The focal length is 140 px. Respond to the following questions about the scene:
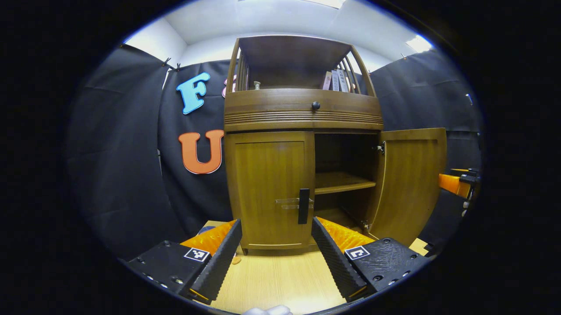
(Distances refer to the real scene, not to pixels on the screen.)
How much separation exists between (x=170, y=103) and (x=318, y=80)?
39.67 inches

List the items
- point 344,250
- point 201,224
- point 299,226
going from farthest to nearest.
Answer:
point 201,224
point 299,226
point 344,250

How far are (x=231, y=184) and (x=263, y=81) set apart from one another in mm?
699

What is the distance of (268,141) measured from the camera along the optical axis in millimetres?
403

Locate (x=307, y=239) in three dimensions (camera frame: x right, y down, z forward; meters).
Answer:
(0.108, 0.353, 0.452)

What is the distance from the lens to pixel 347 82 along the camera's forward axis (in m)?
0.592

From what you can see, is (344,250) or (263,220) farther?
(263,220)

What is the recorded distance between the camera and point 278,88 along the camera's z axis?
28.97 inches

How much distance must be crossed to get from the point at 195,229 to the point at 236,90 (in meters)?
1.081

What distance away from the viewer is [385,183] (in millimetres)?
389

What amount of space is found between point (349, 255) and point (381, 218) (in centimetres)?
51.0

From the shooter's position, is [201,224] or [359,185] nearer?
[359,185]

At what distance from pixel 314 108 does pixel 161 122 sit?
0.941 metres

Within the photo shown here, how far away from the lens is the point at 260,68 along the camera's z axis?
2.266ft

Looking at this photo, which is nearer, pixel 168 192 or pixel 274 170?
pixel 274 170

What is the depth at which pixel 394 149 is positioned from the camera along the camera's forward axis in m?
0.345

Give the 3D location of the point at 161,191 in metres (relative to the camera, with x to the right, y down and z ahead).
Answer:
(-0.729, 0.228, 0.625)

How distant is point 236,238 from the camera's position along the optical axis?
12.1cm

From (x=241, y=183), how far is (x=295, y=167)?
17.4cm

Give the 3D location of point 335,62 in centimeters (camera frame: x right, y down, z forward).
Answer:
(34.4, -66.3, 60.3)

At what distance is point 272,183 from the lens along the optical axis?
0.421 m

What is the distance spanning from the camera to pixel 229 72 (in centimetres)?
39.7

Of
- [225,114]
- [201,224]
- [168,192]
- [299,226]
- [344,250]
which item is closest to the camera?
[344,250]
